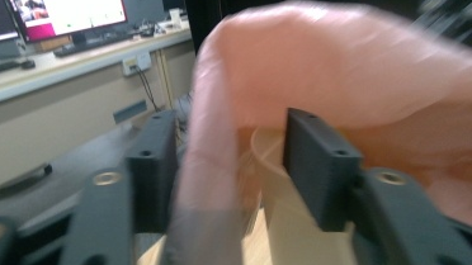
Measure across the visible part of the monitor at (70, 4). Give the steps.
Actual size ≈ 59.5 cm
Edges: (12, 9), (122, 0)
Size in pixels = sqrt((122 - 12)^2 + (9 - 0)^2) = 110 px
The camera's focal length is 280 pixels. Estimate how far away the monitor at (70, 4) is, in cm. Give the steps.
Distance = focal length * actual size / size in pixels = 280 * 59.5 / 110 = 151.5 cm
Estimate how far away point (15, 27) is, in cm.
138.6
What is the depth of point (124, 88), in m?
1.50
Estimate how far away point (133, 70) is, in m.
1.49
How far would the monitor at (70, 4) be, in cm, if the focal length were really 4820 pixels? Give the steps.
Distance = focal length * actual size / size in pixels = 4820 * 59.5 / 110 = 2607.2 cm
